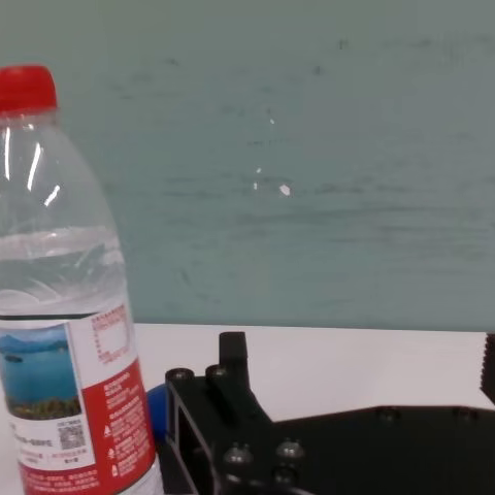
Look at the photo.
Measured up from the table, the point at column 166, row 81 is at 22 centimetres.
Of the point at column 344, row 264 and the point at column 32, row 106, the point at column 32, row 106 is higher.
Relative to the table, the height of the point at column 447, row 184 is 12 centimetres.
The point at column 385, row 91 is 19 centimetres above the table.
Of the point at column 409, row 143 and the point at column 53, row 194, the point at column 53, row 194 is higher.
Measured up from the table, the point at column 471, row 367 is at 0 centimetres.
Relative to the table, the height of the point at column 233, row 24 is 26 centimetres.
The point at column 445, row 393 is 0 centimetres above the table.
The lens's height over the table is 21 centimetres.
